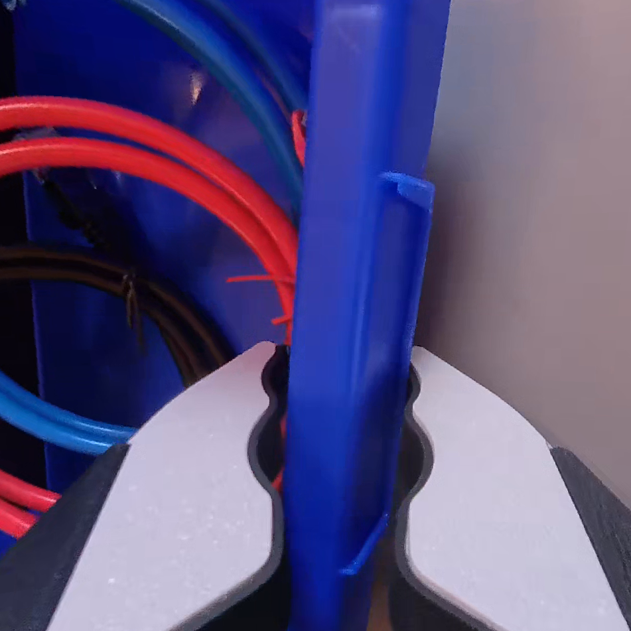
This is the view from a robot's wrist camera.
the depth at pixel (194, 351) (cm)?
Somewhere near 16.3 centimetres.

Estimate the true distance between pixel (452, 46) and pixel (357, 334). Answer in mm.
I'd say 79 millimetres.

